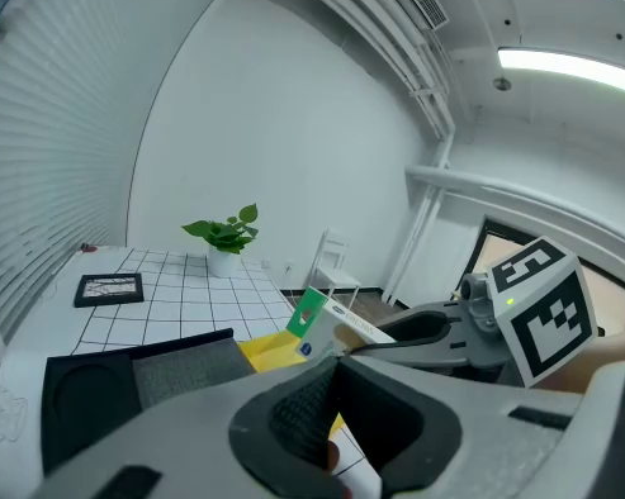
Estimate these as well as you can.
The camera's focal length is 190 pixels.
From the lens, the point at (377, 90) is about 1.81 m away.
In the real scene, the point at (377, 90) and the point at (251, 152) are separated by 1.65 m, point to point.
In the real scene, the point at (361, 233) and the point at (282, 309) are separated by 2.09 m, point to point.
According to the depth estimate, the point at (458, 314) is 0.14 m from the camera.
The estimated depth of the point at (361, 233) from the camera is 2.43 m.
